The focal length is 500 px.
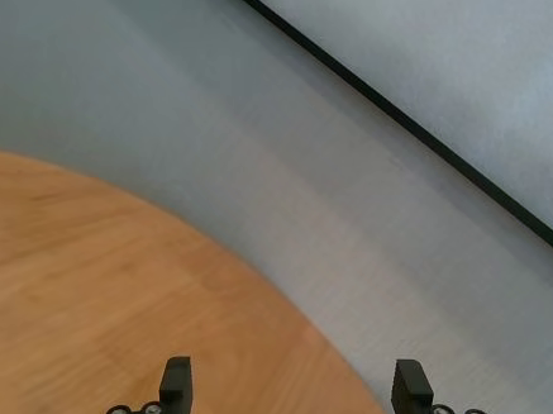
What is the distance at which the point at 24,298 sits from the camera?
1.142ft

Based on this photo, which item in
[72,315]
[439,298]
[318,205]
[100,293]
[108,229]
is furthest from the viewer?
[318,205]

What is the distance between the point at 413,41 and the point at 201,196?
0.327 metres

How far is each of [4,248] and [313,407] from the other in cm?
30.1

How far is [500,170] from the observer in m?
0.483

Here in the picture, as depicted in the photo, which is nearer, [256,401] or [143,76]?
[256,401]

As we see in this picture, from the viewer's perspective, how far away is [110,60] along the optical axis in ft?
2.528

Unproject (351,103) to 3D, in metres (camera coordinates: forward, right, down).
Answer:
(0.575, 0.084, -0.116)

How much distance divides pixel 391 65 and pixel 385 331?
0.941 ft

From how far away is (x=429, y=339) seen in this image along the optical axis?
528 mm

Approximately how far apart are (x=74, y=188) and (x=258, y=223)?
22.8 centimetres

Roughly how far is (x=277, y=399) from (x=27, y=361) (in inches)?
8.54

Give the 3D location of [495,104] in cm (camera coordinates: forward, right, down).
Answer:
(48.7, 20.8, -9.7)

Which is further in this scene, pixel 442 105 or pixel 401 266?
pixel 401 266

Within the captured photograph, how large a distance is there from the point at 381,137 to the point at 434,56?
3.80 inches

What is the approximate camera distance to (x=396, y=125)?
55.0 cm

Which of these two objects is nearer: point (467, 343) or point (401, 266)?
point (467, 343)

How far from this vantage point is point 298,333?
55.3 cm

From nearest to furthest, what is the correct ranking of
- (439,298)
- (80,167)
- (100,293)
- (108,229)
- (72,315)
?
(72,315)
(100,293)
(108,229)
(439,298)
(80,167)

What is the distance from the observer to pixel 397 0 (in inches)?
21.10

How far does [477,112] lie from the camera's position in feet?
1.622

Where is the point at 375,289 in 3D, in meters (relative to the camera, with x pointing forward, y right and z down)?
(0.560, 0.110, 0.093)

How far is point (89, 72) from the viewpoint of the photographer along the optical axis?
0.795m
